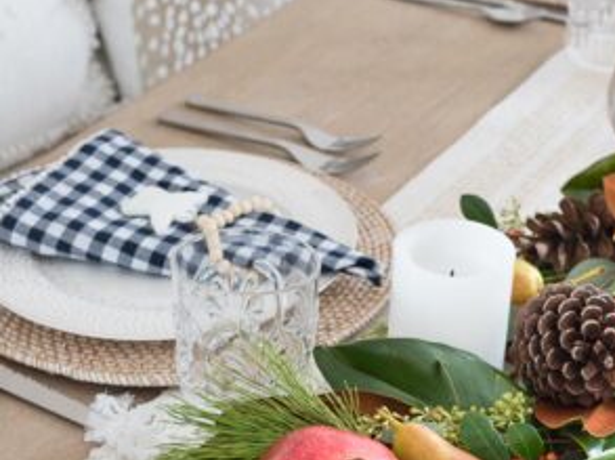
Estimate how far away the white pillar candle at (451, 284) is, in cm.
85.4
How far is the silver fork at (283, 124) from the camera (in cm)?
129.6
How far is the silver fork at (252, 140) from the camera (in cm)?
127.6
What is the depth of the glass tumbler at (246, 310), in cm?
94.0
